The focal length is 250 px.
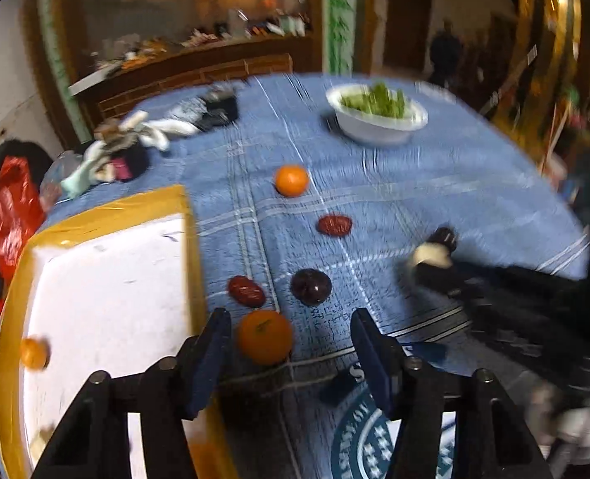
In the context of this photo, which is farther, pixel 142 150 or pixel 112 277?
pixel 142 150

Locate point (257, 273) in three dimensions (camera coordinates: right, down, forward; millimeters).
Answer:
(-31, 27, 204)

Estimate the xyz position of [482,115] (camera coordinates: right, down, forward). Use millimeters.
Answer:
(1600, -1066, 1531)

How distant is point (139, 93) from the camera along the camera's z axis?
0.874m

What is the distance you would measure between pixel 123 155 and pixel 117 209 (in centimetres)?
11.0

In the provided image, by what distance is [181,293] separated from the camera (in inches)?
7.52

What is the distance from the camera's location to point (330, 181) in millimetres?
277

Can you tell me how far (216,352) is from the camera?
0.300 ft

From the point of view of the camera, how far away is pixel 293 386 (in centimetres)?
14.6

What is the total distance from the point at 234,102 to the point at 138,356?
380mm

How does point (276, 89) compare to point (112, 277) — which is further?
point (276, 89)

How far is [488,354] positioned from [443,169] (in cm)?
25.0

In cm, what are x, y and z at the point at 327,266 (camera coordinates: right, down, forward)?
(2.7, 2.3, 20.8)

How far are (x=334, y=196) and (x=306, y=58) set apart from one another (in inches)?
41.18

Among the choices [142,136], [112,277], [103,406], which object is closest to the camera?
[103,406]

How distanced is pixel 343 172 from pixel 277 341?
0.212m

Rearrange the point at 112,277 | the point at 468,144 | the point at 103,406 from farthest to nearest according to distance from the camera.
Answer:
the point at 468,144 → the point at 112,277 → the point at 103,406

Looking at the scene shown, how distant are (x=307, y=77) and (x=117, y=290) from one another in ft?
1.904

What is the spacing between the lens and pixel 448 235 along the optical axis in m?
0.203

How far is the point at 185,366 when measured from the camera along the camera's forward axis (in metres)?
0.072

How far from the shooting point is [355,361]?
6.15 inches

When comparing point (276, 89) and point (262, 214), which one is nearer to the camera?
point (262, 214)

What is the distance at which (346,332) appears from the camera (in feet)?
0.560
